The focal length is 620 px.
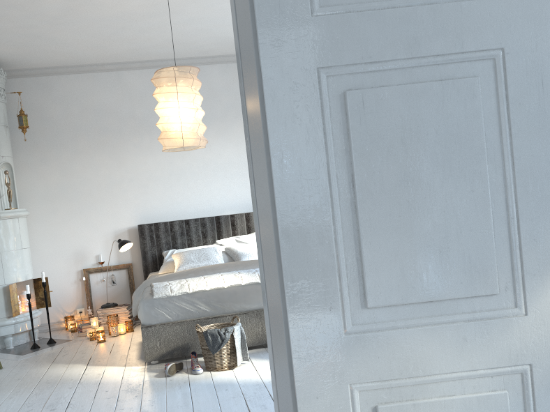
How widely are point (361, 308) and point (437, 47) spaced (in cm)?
61

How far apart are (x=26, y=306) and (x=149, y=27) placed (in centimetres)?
300

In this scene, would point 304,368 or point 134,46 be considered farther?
point 134,46

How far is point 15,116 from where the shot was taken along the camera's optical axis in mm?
6642

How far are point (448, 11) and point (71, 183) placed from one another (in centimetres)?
596

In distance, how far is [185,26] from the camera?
5652 mm

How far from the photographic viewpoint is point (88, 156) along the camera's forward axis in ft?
22.2

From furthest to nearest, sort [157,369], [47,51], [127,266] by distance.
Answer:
[127,266]
[47,51]
[157,369]

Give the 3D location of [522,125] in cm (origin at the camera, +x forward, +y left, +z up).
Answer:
(140, -56, 18)

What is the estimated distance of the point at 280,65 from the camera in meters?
1.38

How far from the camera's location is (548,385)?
4.62 ft

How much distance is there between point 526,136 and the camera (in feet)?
4.59

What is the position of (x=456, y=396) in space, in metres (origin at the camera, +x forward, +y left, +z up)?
(1.41, -0.42, -0.44)

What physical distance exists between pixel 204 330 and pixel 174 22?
2733 millimetres

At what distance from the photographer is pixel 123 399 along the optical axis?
397 cm

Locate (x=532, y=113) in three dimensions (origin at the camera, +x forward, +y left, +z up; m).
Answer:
(1.40, -0.58, 0.21)

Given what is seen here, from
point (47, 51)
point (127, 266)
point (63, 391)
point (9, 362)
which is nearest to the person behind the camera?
point (63, 391)

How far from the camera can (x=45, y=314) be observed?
22.0 feet

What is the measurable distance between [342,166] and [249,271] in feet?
12.3

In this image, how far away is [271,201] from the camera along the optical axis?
1.46 meters

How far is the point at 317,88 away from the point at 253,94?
22 centimetres

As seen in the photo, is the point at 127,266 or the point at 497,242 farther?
the point at 127,266

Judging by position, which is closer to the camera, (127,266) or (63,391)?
(63,391)
